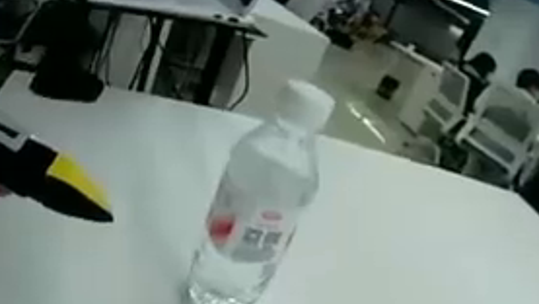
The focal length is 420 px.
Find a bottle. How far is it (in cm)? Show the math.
Position in the image: (269, 182)
Endpoints: (220, 182), (300, 213)
Apparent size = √((300 − 220)² + (213 − 182)²) = 86 px
True size ≈ 5.2 cm
Distance from the camera = focal length × true size ÷ apparent size = 420 × 5.2 ÷ 86 = 25.4 cm
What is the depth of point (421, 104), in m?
3.677
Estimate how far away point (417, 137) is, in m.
3.452
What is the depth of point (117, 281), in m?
0.285
